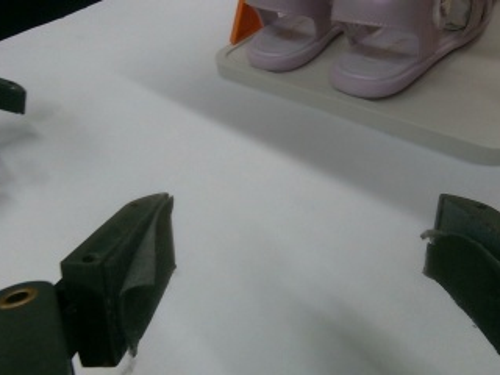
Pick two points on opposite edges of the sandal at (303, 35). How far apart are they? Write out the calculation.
True size: about 6.7 cm
Endpoints: (255, 35), (336, 35)
Apparent size = 336 - 255 = 81 px
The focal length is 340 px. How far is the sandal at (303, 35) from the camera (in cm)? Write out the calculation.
Depth = focal length * true size / apparent size = 340 * 6.7 / 81 = 28.1 cm
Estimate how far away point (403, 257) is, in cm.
15.4
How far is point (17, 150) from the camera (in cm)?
26.0
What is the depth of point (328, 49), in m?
0.280
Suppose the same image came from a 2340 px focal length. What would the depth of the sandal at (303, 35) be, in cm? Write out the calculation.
Depth = focal length * true size / apparent size = 2340 * 6.7 / 81 = 193.6 cm
